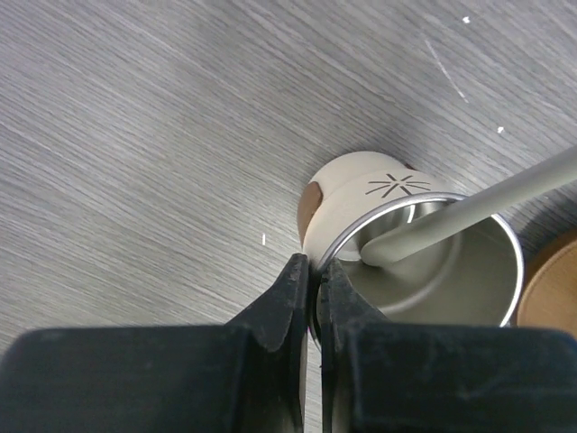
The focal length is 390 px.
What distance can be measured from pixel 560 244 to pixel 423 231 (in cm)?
11.2

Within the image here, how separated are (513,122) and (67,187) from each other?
237 millimetres

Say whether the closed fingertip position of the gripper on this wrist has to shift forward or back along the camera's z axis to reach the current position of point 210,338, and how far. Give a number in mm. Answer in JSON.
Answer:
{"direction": "back", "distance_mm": 115}

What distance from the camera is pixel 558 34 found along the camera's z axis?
0.560 ft

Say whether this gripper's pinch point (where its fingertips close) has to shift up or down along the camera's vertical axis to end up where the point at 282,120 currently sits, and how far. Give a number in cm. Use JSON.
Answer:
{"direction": "up", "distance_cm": 6.7}

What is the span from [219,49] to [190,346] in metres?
0.18

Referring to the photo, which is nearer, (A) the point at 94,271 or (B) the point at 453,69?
(B) the point at 453,69

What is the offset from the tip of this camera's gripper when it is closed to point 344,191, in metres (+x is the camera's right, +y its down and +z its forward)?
(0.013, -0.028, 0.001)

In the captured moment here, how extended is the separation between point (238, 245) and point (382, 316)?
0.15m

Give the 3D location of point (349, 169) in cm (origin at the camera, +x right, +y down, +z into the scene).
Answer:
(2.8, -2.1, 17.4)

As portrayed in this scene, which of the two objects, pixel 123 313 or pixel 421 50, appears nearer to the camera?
pixel 421 50

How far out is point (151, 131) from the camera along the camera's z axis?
0.20 metres

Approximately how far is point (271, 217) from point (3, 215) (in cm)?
15.1

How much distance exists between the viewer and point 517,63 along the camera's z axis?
177 millimetres

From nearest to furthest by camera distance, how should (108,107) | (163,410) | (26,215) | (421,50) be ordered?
1. (163,410)
2. (421,50)
3. (108,107)
4. (26,215)

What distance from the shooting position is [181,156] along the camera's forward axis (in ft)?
0.68

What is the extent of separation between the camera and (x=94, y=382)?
0.03m

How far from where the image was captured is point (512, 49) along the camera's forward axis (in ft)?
0.57

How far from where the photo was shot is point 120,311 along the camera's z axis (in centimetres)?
25.1

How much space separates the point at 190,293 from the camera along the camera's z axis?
0.794 feet

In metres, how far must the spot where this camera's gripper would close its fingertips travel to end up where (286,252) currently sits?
0.08

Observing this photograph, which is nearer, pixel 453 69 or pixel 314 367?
pixel 453 69

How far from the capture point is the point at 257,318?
0.09 m

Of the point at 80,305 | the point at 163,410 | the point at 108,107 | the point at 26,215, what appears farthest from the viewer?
the point at 80,305

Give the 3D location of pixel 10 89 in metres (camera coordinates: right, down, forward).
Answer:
(-0.136, -0.062, 0.201)

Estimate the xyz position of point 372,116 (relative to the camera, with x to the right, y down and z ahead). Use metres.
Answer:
(0.042, -0.050, 0.192)

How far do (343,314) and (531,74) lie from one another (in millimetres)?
166
